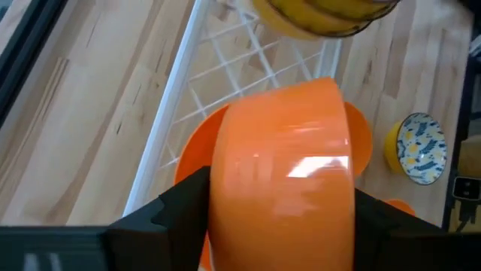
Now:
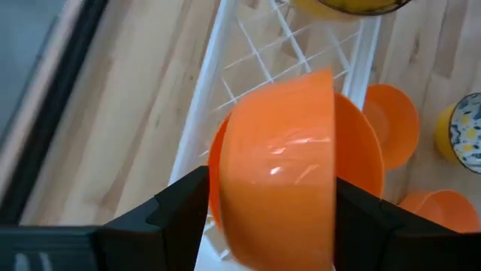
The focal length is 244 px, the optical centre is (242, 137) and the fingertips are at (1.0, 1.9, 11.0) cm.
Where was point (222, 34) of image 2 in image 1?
[192, 41]
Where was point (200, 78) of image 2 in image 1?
[168, 85]
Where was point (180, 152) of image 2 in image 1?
[143, 161]
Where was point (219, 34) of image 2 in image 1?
[189, 41]
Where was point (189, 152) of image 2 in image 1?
[153, 161]
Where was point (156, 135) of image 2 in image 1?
[116, 143]
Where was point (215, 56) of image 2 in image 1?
[184, 63]
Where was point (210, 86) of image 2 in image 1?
[177, 94]
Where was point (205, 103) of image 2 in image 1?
[172, 111]
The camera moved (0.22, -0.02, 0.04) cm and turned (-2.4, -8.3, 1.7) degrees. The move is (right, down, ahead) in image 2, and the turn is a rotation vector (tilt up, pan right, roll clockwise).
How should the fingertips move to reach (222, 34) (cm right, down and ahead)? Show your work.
Same point in image 1: (192, 41)
Lens distortion: small
Corrected for the turn = (192, 41) rotated by (2.4, 8.3, -1.7) degrees = (225, 32)
Disparity in x = 225 − 222 = 3 px, too small to triangulate
Estimated depth ≈ 18.4 cm
Right of the camera = (x − centre x) × depth ÷ focal length = (222 − 242) × 18.4 ÷ 244 = -1.5 cm
Down from the camera = (y − centre y) × depth ÷ focal length = (34 − 137) × 18.4 ÷ 244 = -7.8 cm
From the fingertips = (right, down, depth) − fingertips = (-1.5, -7.8, 18.4) − (1.0, 1.9, 11.0) = (-2.5, -9.7, 7.4) cm
Between the fingers? no
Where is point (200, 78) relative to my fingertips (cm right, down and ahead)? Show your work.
Same point in image 1: (168, 85)
Lens distortion: small
Corrected for the turn = (168, 85) rotated by (2.4, 8.3, -1.7) degrees = (203, 78)
Disparity in x = 203 − 200 = 3 px, too small to triangulate
Estimated depth ≈ 18.0 cm
Right of the camera = (x − centre x) × depth ÷ focal length = (200 − 242) × 18.0 ÷ 244 = -3.1 cm
Down from the camera = (y − centre y) × depth ÷ focal length = (78 − 137) × 18.0 ÷ 244 = -4.4 cm
From the fingertips = (right, down, depth) − fingertips = (-3.1, -4.4, 18.0) − (1.0, 1.9, 11.0) = (-4.1, -6.3, 7.0) cm
Between the fingers? no
